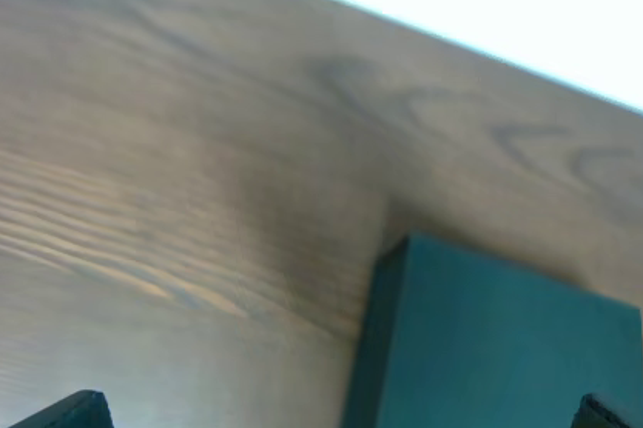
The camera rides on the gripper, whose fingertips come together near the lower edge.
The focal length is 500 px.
find the forward offset of the teal box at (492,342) from the fingertips along the gripper's pointing direction
A rough figure will do.
21 centimetres.
What's the left-right separation from the fingertips to the teal box? A rough figure will do.
11 centimetres to the right.
